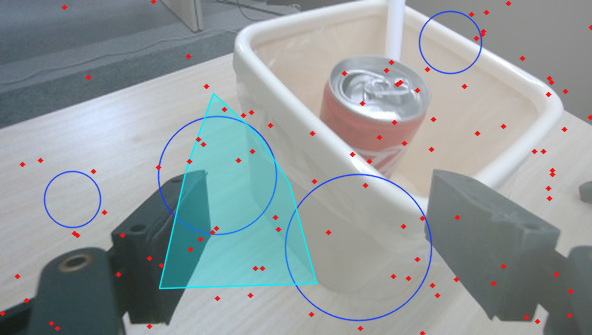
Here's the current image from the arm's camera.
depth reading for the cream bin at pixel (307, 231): 21.6 centimetres
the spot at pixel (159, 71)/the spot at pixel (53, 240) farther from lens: The spot at pixel (159, 71)
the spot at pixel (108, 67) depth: 135.6 centimetres
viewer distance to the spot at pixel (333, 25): 22.5 centimetres
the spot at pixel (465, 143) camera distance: 24.3 centimetres
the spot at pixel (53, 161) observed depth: 28.8 centimetres
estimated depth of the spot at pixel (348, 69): 16.9 centimetres
